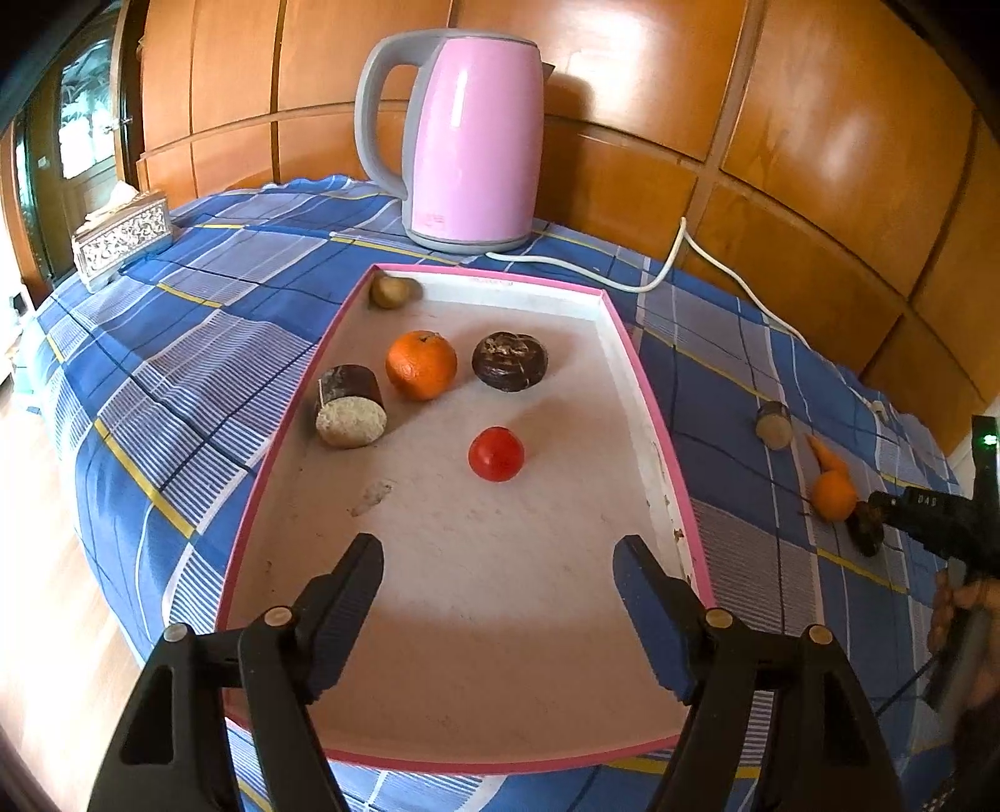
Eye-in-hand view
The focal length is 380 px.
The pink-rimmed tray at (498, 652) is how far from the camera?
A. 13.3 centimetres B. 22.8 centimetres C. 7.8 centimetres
A. 13.3 centimetres
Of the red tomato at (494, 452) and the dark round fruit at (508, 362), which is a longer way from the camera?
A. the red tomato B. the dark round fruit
B. the dark round fruit
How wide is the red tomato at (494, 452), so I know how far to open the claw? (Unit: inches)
1.0 inches.
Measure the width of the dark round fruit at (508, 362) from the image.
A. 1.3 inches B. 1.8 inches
B. 1.8 inches
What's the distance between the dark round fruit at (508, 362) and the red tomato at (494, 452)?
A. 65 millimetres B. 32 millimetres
A. 65 millimetres
